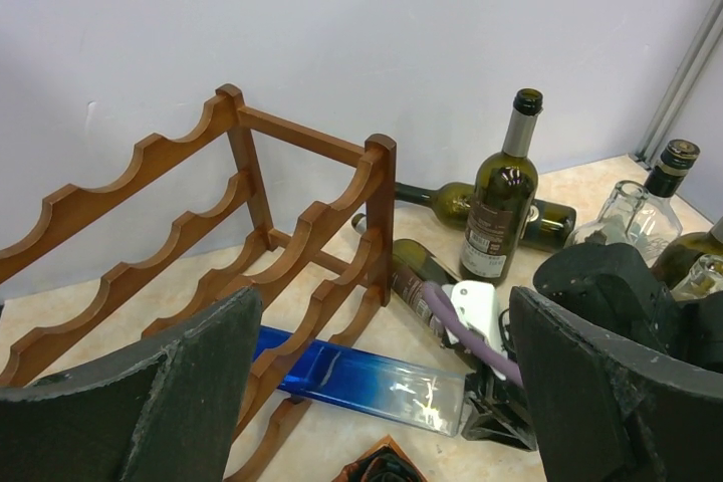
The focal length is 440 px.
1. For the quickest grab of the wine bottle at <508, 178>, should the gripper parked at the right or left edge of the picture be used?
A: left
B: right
B
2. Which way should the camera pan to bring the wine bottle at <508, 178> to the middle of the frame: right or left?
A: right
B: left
A
